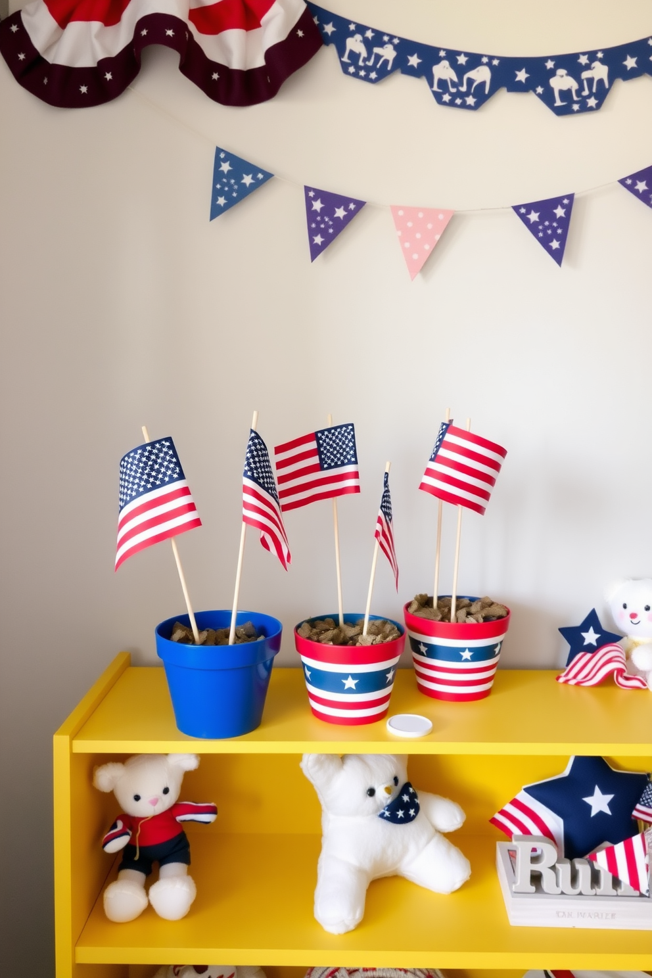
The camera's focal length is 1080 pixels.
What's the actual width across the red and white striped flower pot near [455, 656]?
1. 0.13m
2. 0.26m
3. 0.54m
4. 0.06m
1
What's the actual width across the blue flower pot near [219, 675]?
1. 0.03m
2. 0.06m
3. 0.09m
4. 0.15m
4
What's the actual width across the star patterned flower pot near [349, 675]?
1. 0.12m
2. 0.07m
1
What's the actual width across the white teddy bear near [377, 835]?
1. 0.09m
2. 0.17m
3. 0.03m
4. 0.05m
2
